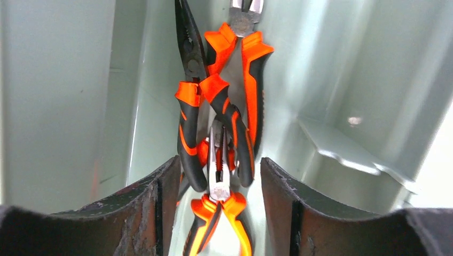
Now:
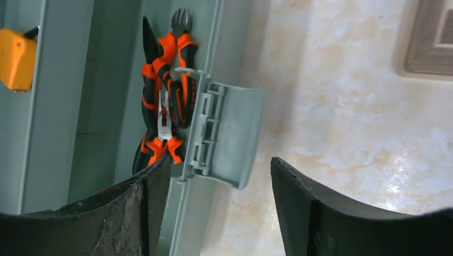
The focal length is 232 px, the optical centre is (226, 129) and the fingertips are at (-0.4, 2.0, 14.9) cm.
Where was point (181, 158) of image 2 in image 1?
[245, 230]
